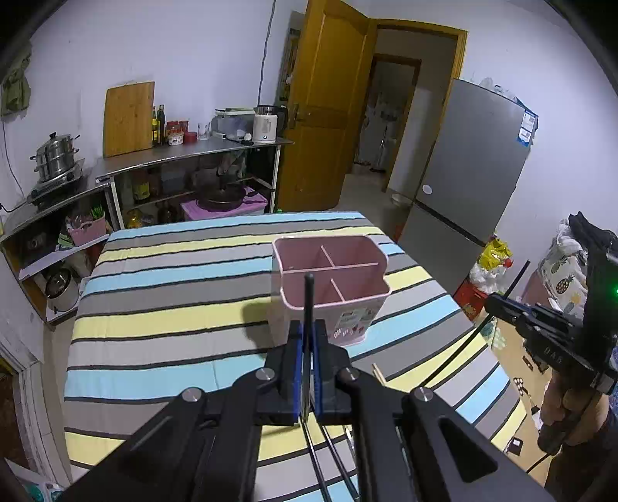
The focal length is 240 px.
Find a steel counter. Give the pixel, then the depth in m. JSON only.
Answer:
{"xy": [185, 155], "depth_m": 0.958}

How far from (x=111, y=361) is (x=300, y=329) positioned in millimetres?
325

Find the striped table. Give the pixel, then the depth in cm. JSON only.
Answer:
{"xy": [174, 271], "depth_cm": 39.7}

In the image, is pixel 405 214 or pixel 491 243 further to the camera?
pixel 405 214

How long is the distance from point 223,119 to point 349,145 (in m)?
1.158

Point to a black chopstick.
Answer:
(308, 304)

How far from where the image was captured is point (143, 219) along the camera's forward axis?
1252 millimetres

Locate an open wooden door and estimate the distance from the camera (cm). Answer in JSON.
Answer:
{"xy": [329, 116], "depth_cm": 156.7}

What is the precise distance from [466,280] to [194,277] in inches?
57.21

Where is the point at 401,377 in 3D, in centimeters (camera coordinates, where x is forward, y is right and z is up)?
(31.2, 14.5, -17.1)

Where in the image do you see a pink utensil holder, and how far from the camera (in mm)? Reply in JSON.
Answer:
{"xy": [330, 281], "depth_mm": 305}

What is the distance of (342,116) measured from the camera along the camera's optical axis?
1.660 m

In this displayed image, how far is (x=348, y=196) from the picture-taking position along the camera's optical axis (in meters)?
2.660

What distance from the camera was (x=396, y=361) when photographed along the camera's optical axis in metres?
0.334

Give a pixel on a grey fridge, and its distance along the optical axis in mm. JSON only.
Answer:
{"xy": [471, 174], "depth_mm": 906}

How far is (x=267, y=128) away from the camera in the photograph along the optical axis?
1.200 meters

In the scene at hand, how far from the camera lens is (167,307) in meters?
0.336

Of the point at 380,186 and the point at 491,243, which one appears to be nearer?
the point at 491,243

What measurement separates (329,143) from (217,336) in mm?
1834

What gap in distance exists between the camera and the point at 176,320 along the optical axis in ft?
1.057

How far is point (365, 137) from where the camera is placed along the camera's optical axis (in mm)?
3318

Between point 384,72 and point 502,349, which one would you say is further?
point 384,72

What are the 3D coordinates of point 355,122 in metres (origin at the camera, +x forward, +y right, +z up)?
(1.808, 0.444, 1.265)
